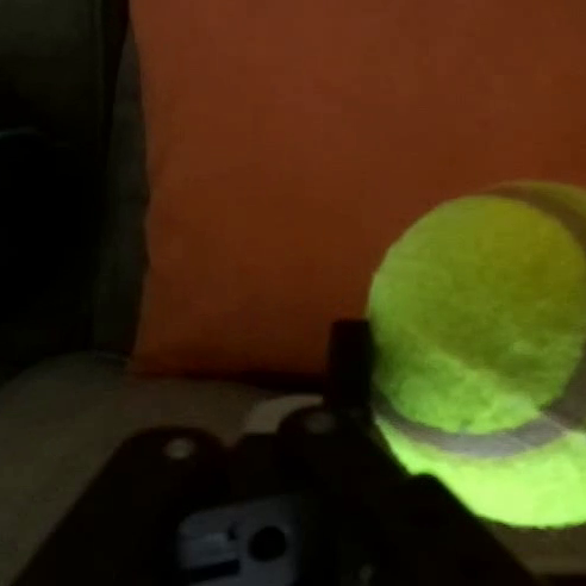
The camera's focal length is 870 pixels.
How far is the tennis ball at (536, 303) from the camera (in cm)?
15.3
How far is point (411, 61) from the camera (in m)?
0.429
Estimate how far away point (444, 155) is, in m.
0.426
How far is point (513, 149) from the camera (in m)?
0.413
